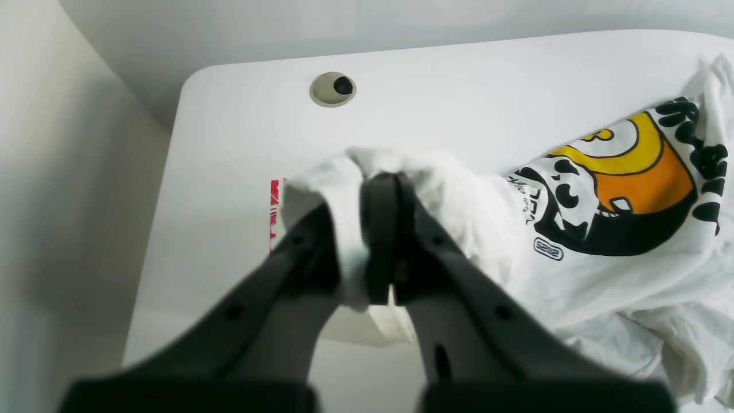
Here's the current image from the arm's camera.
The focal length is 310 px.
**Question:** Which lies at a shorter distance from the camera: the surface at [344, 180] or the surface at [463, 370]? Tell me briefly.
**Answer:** The nearer one is the surface at [463, 370].

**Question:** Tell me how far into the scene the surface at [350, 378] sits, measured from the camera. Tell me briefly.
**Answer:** It's roughly 29.3 cm from the lens.

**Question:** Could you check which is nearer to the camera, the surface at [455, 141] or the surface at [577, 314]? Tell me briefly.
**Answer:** Pretty sure it's the surface at [577, 314].

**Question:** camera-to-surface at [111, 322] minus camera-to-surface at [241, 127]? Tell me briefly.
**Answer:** Roughly 10.0 cm farther from the camera.

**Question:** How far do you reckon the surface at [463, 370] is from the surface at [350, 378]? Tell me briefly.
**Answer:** I get 26.1 cm.

